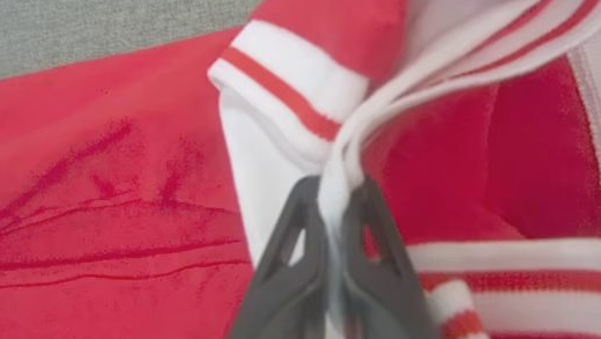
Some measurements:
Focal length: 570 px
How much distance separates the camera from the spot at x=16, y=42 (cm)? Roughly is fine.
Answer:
It's 25 cm away.
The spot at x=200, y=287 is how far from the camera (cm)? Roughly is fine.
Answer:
Maybe 19 cm.
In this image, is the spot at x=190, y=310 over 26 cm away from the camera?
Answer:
Nope
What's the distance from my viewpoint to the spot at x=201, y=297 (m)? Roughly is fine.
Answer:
Approximately 0.19 m.
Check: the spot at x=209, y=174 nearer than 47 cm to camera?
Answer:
Yep
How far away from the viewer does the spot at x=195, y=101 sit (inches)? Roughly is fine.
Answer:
Looks like 8 in.
